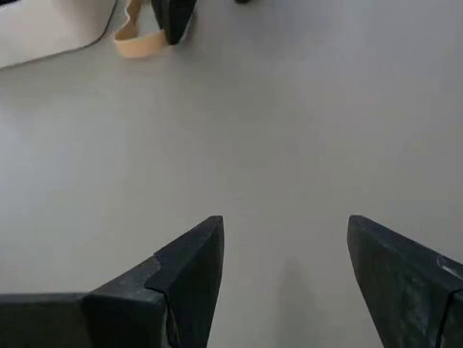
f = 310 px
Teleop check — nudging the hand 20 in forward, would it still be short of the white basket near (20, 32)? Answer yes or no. No.
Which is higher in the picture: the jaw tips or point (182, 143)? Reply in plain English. Point (182, 143) is higher in the picture.
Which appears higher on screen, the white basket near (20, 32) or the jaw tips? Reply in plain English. The white basket near (20, 32) is higher in the picture.
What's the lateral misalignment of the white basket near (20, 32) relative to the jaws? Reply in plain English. Measured left/right from the fingertips, the white basket near (20, 32) sits 240 mm left.
